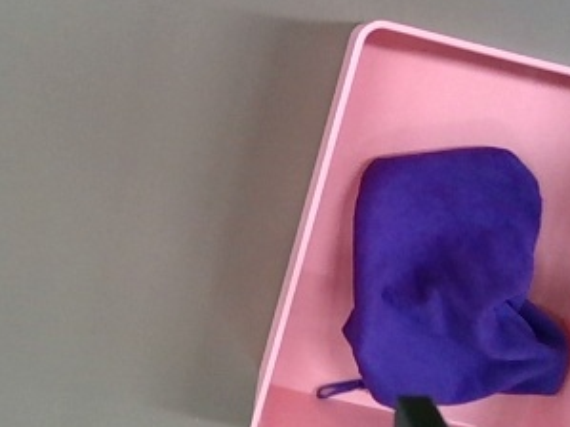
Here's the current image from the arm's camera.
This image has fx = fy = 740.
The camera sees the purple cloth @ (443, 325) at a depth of 55.6 cm.
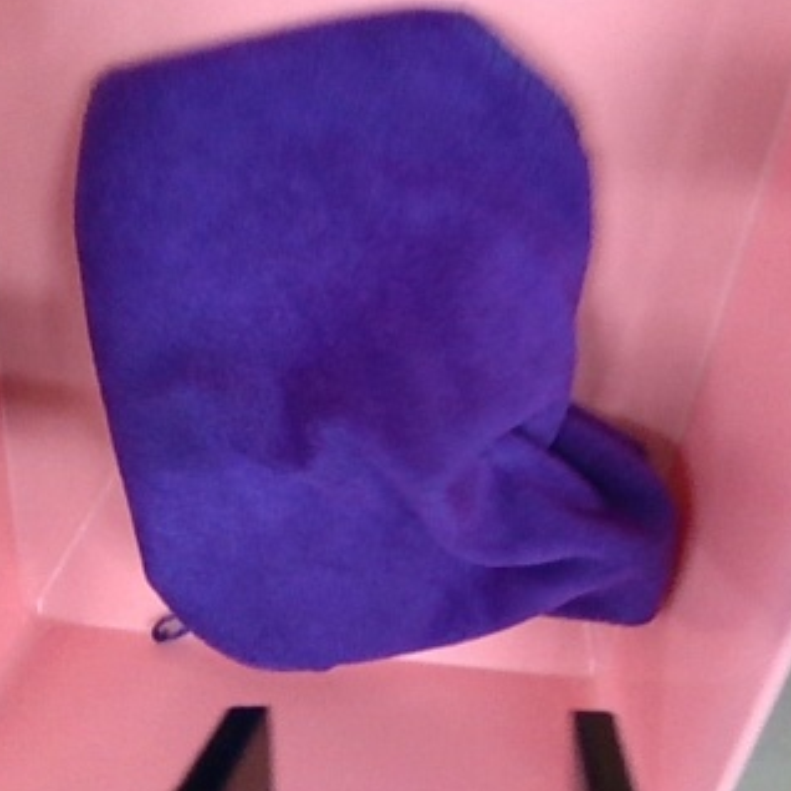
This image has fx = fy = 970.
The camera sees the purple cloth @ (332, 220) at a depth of 27.3 cm.
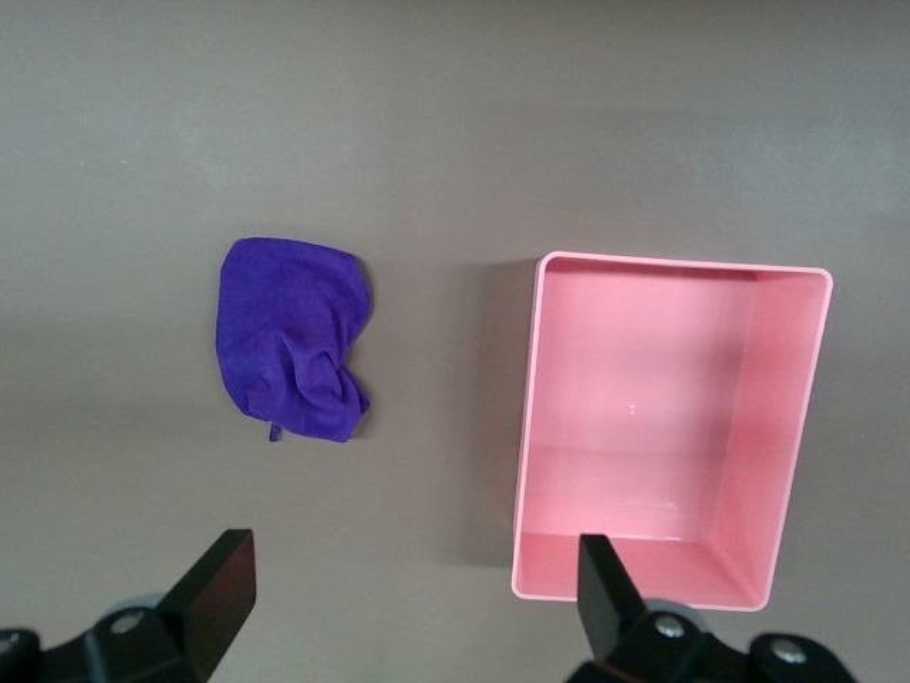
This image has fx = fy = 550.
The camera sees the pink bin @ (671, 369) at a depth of 56.5 cm.
